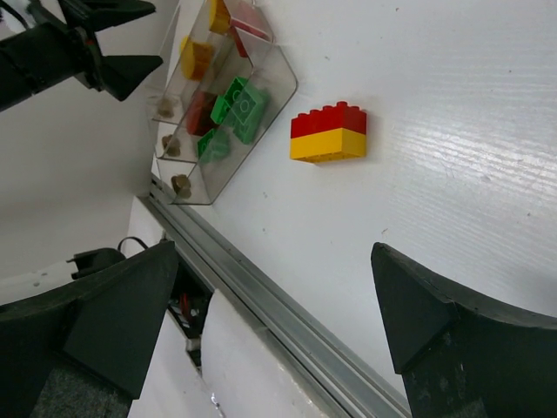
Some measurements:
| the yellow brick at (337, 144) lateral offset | right by 1.8 inches |
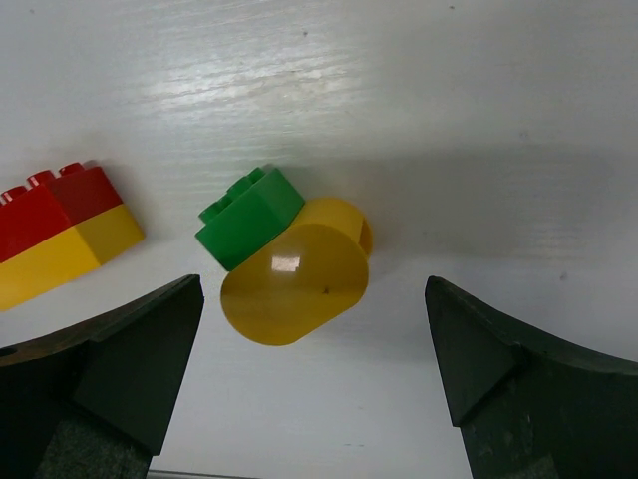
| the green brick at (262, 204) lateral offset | left by 0.7 inches |
